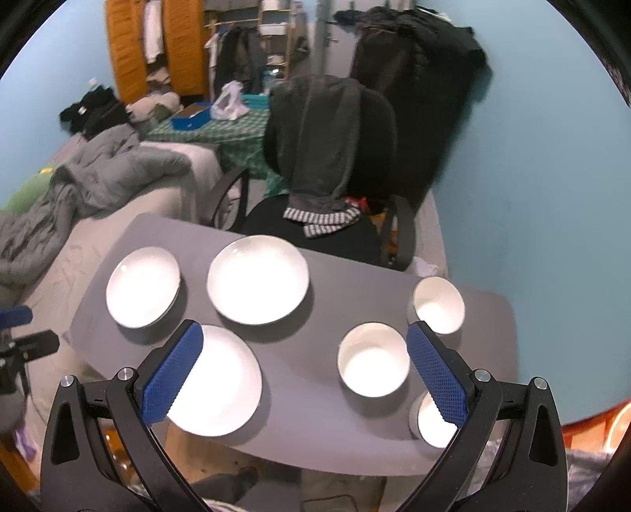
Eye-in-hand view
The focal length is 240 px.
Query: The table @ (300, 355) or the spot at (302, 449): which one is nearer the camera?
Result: the spot at (302, 449)
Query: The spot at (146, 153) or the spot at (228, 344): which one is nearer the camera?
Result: the spot at (228, 344)
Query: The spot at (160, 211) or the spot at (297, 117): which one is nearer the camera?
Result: the spot at (297, 117)
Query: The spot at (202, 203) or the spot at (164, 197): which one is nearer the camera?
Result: the spot at (164, 197)
